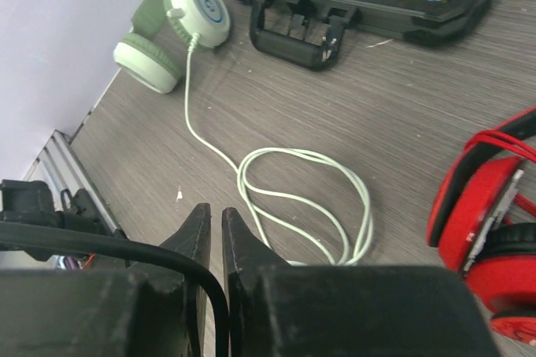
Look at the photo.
Prompt: To back off from the mint-green headphones at (185, 3), should the gripper head left or right in the camera's view?
Response: right

Prompt: Which side should I shove the red headphones at (498, 251) from, right or left, so it slides out of the frame across the more distant side edge?
Response: right

Prompt: If image x increased to the left instead, would the x of the red headphones at (498, 251) minus the x of the mint-green headphones at (185, 3) be negative or positive?
Response: negative

Prompt: Suppose you skip the mint-green headphones at (185, 3) except when it is farther from the camera than the red headphones at (498, 251). Do you skip the mint-green headphones at (185, 3)?
Response: no

Prompt: Suppose the gripper picks items starting from the bottom of the frame and working up. Which of the mint-green headphones at (185, 3) or the red headphones at (498, 251) does it pick second?
Response: the mint-green headphones

